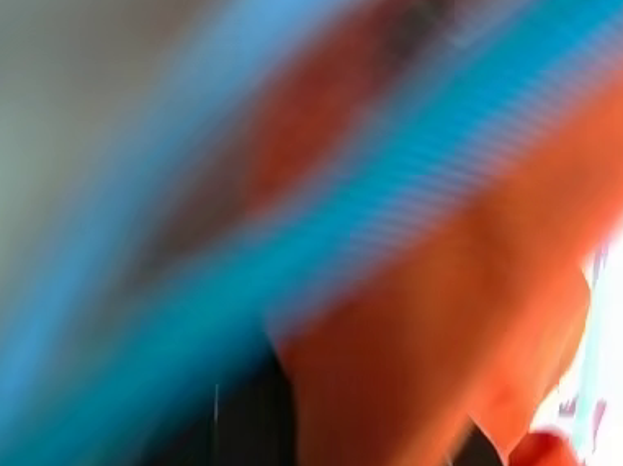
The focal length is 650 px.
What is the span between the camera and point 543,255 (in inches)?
2.35

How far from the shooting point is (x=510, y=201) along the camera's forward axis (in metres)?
0.058

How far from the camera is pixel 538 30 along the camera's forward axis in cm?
5.7

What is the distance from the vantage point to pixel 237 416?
5.9 cm

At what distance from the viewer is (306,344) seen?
0.061 metres

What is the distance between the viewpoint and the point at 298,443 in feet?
0.208

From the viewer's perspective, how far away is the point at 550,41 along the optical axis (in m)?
0.057

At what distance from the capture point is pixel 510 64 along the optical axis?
2.19 inches
